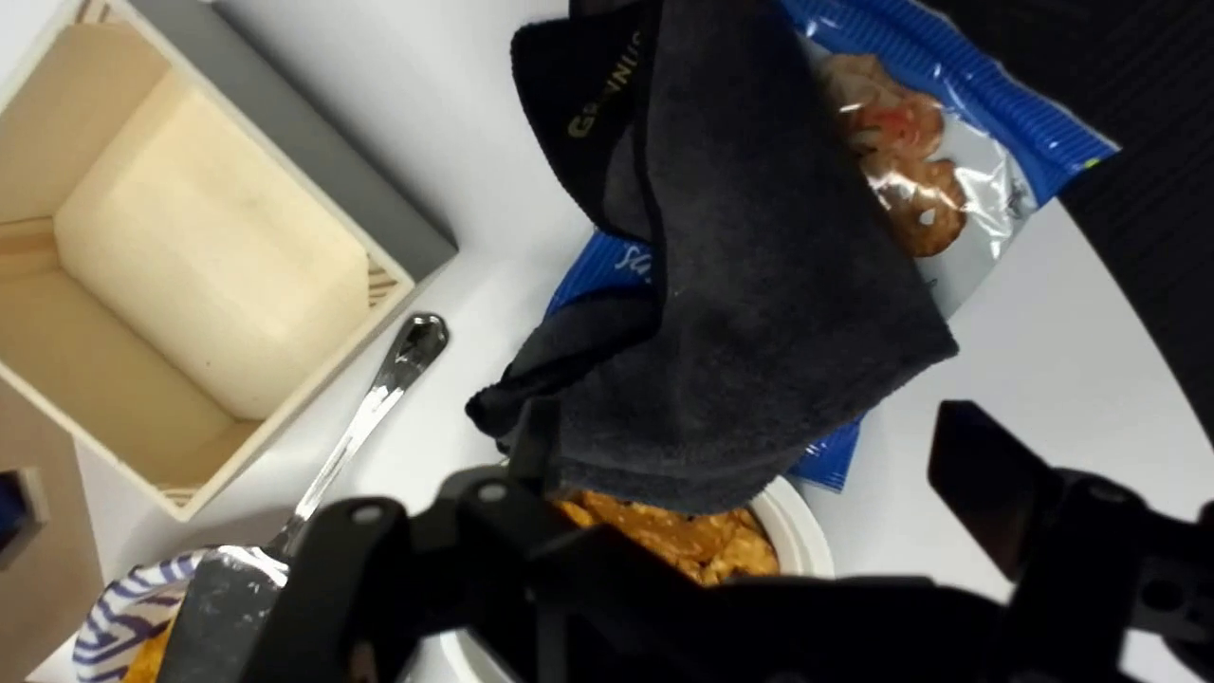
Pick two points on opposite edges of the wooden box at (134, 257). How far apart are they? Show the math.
True size ≈ 14.3 cm
Endpoints: (11, 382), (296, 94)
Apparent size = √((296 − 11)² + (382 − 94)²) = 405 px
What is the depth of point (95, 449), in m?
0.252
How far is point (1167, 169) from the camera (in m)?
0.933
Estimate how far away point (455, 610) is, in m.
0.115
